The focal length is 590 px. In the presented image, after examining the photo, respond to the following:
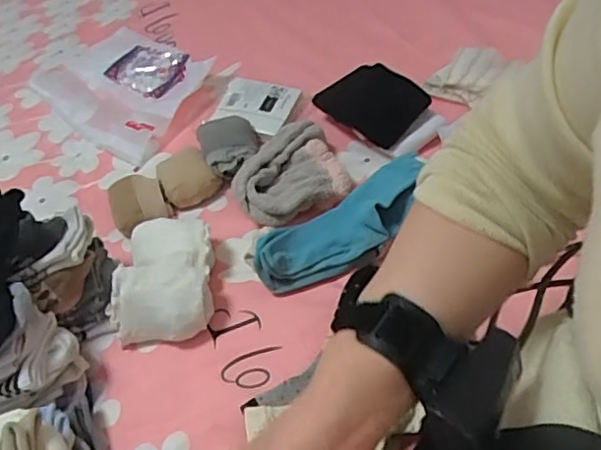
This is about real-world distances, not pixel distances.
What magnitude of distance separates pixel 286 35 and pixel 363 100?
0.753 ft

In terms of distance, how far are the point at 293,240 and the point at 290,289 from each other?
50 millimetres

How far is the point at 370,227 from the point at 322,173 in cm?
9.5

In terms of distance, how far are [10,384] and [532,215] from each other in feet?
1.390

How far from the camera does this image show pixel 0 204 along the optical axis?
531 mm

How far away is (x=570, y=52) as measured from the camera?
0.282 metres

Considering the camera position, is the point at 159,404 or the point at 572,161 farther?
the point at 159,404

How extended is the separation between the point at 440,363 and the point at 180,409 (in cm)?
28.4

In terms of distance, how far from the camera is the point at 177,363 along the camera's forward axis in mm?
560

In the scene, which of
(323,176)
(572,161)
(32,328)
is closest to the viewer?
(572,161)

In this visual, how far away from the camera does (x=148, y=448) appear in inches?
20.12

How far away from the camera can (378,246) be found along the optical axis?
59.3 cm

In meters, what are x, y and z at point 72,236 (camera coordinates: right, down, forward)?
(-0.215, 0.011, 0.552)

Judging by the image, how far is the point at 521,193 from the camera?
34.7 cm

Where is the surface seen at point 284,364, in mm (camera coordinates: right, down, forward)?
(-15, 128, 546)

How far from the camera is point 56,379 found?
20.43 inches

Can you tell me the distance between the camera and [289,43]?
87.7cm

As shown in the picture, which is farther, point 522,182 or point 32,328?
point 32,328

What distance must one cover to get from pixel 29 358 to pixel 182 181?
261mm

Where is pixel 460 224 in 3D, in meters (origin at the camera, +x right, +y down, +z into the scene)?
(0.096, 0.000, 0.353)

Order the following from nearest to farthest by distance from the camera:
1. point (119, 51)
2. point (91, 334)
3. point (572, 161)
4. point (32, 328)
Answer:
point (572, 161)
point (32, 328)
point (91, 334)
point (119, 51)

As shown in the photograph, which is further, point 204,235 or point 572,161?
point 204,235

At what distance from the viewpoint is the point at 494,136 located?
0.349 metres
